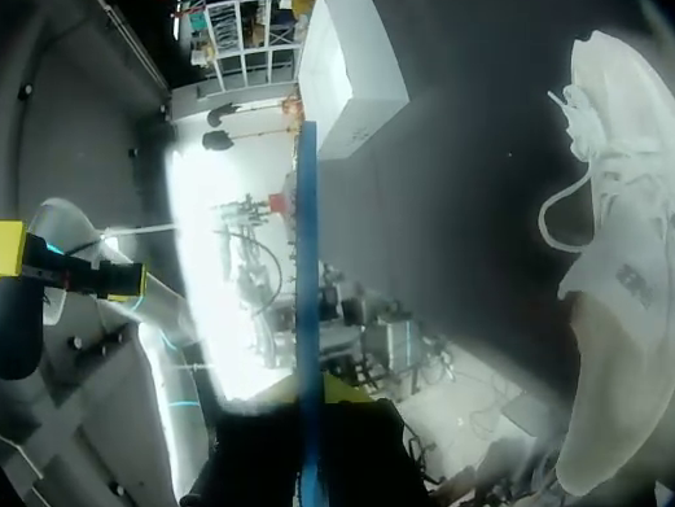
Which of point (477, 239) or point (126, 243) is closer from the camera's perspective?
point (477, 239)

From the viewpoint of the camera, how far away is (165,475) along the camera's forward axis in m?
2.434

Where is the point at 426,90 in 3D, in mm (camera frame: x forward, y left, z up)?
(339, -136, 242)

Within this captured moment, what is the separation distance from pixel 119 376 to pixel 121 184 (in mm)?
2634

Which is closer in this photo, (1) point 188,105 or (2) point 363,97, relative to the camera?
(2) point 363,97

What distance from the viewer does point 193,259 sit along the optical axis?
165.07 inches

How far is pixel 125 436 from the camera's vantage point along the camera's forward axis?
6.468 ft

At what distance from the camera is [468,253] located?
0.344m

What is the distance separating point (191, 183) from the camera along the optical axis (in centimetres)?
418.0

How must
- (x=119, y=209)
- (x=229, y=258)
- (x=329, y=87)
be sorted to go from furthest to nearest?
(x=119, y=209), (x=229, y=258), (x=329, y=87)

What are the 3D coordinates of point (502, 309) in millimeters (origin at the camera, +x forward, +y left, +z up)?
(289, -204, -64)

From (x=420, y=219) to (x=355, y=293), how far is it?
2240 mm

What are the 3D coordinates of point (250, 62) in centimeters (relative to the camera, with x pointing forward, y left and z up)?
(376.8, 140.9, 337.2)

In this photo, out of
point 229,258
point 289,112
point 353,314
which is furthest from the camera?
point 289,112

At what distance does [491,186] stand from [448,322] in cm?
23.3

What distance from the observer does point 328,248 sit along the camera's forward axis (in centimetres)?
125.0

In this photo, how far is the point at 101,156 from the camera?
238.6 centimetres

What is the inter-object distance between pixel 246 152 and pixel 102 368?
3.972 metres

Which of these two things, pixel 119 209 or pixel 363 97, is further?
pixel 119 209

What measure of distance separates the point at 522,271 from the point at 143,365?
13.610 ft

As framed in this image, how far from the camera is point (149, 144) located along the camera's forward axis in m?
3.641

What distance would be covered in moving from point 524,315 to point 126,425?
151.69 inches

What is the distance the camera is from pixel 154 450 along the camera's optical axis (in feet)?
8.082
